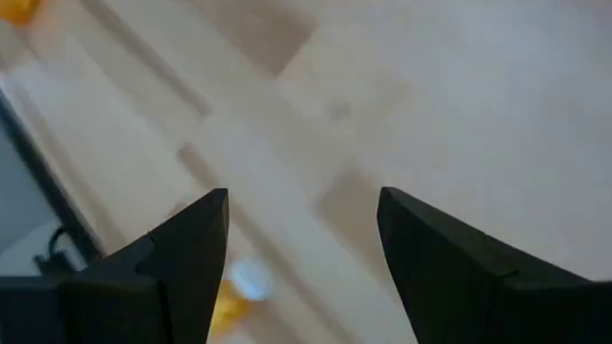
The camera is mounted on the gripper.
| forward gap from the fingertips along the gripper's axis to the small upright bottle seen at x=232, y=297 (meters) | 0.088 |
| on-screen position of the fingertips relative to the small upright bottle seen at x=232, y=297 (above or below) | above |
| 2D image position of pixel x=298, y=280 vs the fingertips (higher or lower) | lower |
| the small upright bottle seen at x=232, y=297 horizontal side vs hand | left |
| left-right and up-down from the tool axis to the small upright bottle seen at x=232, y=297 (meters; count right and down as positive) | (-0.035, 0.120) |
